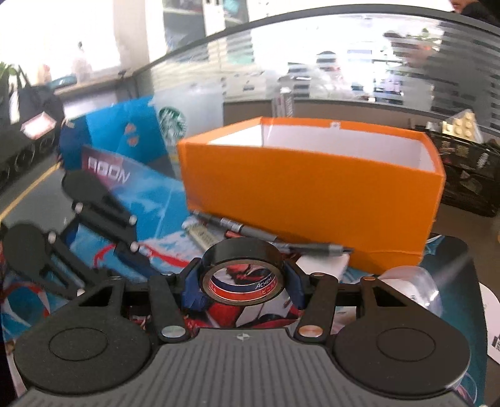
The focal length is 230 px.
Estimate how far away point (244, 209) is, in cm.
24.6
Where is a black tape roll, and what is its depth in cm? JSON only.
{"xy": [257, 253], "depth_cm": 12.1}
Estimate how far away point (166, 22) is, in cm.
79.3
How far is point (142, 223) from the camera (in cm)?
31.9
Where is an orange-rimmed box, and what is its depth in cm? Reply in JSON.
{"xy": [363, 187], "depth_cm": 15.7}
